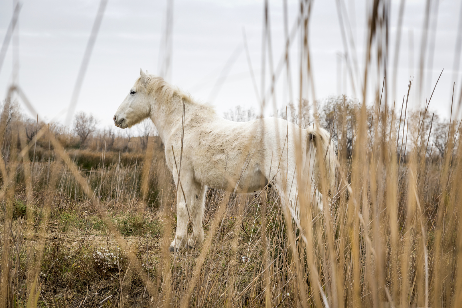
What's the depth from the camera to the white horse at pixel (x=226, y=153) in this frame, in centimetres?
312.8 cm

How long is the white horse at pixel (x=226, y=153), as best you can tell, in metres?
2.250 m

